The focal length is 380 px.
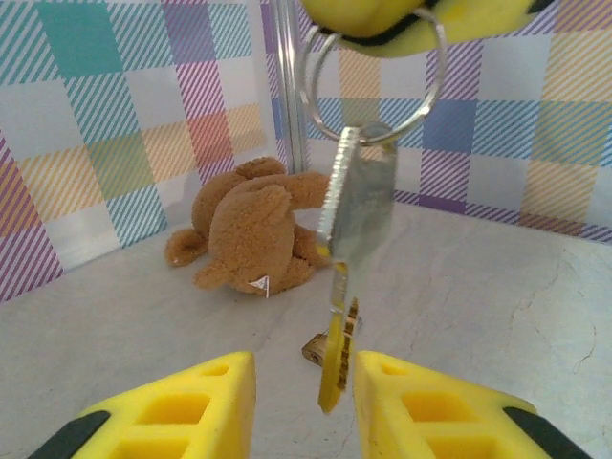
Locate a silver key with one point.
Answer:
(361, 206)

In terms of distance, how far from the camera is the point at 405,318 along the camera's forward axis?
1.277 feet

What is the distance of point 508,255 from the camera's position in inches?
18.80

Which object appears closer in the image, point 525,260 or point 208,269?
point 208,269

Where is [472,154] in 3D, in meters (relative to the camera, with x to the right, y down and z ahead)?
(0.292, -0.129, 0.633)

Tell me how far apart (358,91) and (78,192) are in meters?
0.518

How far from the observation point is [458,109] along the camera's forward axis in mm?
621

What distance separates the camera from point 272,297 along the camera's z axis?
0.443m

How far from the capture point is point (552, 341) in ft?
1.126

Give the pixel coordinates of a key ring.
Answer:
[375,91]

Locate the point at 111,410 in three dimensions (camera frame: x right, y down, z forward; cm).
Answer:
(-3.3, 3.1, 6.4)

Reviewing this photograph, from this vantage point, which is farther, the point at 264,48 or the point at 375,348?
the point at 264,48

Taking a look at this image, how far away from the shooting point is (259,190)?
16.64 inches

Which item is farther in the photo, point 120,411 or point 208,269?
point 208,269

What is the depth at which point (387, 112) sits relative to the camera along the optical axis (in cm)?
70.5

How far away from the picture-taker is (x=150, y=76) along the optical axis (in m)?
0.586

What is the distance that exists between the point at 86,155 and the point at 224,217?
0.271 metres

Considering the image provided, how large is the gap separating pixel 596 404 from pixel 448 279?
0.184 meters

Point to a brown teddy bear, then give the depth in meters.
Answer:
(251,233), 0.401 meters

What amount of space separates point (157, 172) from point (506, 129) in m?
0.569
